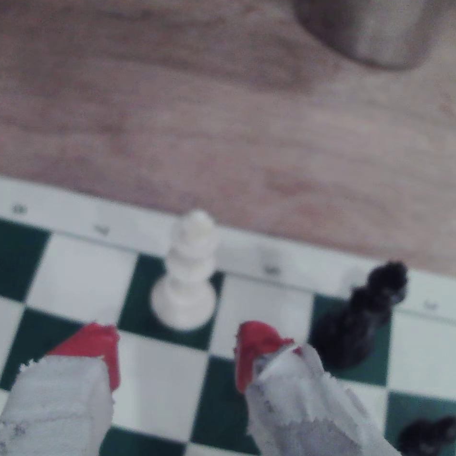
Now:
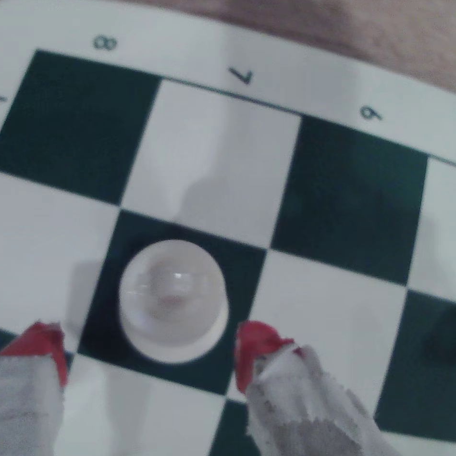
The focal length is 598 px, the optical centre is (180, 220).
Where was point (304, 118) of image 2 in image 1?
[140, 255]
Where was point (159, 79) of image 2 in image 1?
[51, 232]
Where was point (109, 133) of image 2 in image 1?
[20, 263]
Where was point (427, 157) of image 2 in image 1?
[224, 274]
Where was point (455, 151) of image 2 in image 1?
[246, 269]
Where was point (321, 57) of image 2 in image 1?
[154, 217]
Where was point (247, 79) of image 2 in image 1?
[105, 232]
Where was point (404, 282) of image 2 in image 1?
[205, 350]
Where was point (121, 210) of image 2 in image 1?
[26, 307]
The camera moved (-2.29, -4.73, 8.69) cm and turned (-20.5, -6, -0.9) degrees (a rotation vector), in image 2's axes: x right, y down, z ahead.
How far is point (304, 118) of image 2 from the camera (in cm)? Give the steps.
Same point in image 1: (140, 255)
Lens distortion: too large to triangulate
Depth by eye ≈ 15.1 cm
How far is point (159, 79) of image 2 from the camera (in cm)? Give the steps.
Same point in image 1: (51, 232)
Lens distortion: small
Corrected for the turn = (51, 232) rotated by (20.5, 6, 0.9) degrees = (112, 10)
Parallax in y = 10 - 79 = -69 px
Pixels from centre = 10 - 220 = -210 px
Depth = (focal length × move down - pixels from centre × move ahead) / parallax = (598 × (-4.73) - (-210) × 8.69) / (-69) = (-2828.54 - (-1824.9)) / (-69) = -1003.64 / (-69) = 14.5 cm
